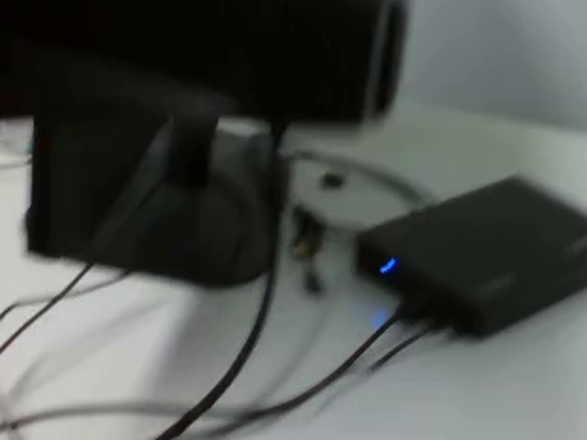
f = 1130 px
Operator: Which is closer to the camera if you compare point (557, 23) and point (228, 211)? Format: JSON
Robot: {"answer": "point (228, 211)"}
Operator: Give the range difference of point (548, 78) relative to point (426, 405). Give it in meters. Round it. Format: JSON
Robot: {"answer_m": 0.36}
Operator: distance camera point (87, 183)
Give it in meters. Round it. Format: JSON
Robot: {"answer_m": 0.67}
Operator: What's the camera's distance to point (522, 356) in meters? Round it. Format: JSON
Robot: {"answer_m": 0.69}
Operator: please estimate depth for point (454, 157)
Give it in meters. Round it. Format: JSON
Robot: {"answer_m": 0.93}
